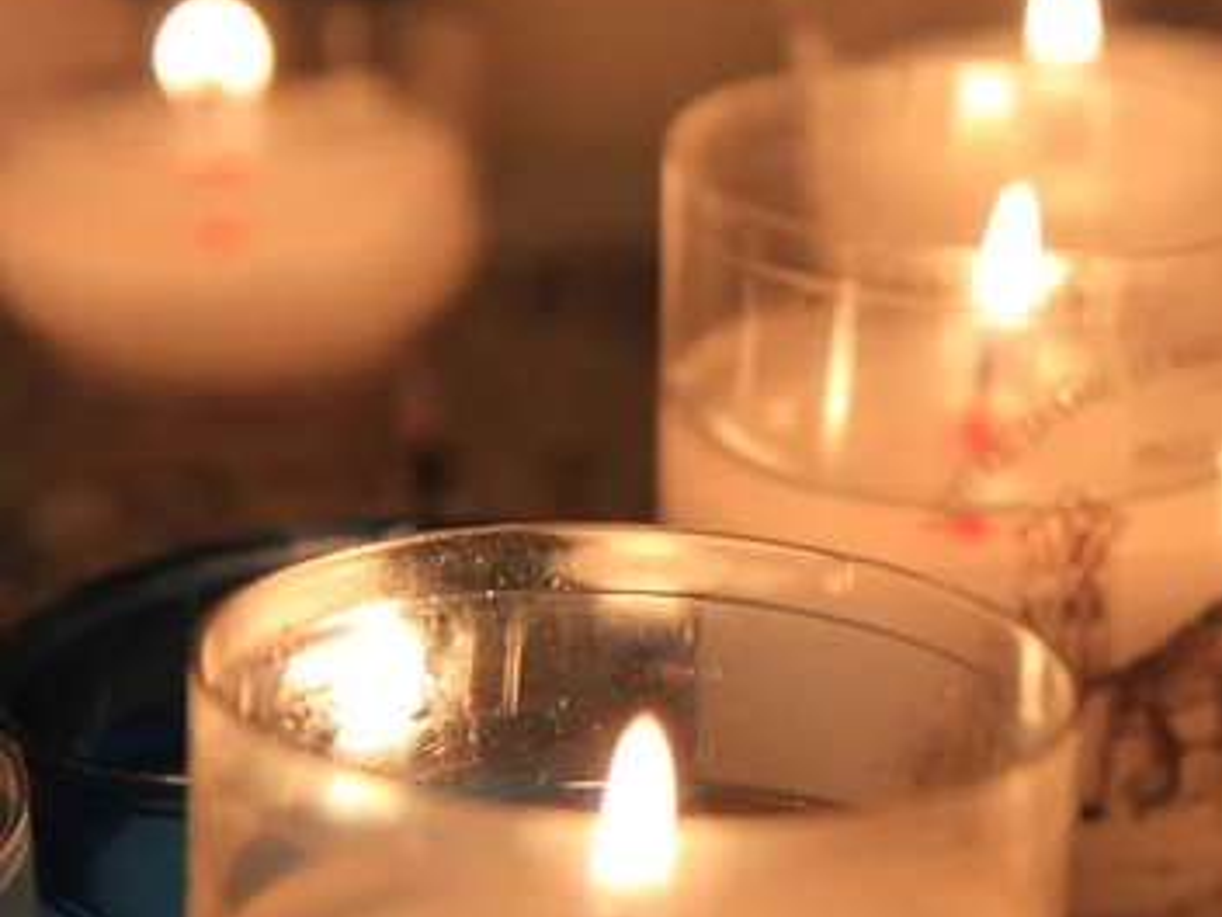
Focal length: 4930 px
Prompt: how long is the thing, the glass cup rim near column 682, row 543
Response: Approximately 6.2 centimeters

Prompt: From where this photo was taken, how far away is the glass cup rim near column 682, row 543?
Response: Approximately 37.7 centimeters

Prompt: Depth to the glass candle holder near column 1029, row 418, please.
Response: Approximately 42.4 centimeters

